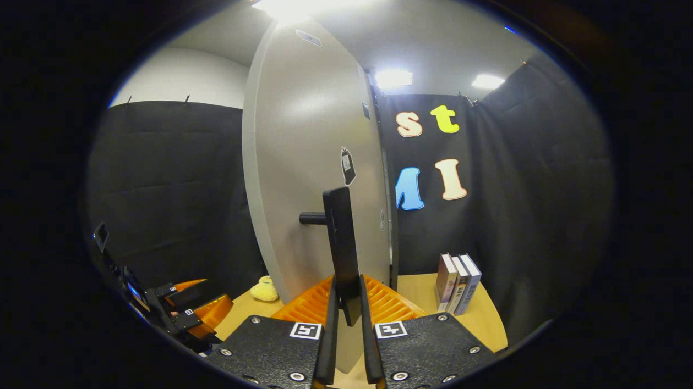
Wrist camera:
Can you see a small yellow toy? yes
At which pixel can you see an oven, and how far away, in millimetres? oven not found
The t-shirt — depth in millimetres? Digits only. no t-shirt in view
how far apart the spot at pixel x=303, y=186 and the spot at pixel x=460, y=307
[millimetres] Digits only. 645
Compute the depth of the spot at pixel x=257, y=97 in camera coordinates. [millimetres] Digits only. 93
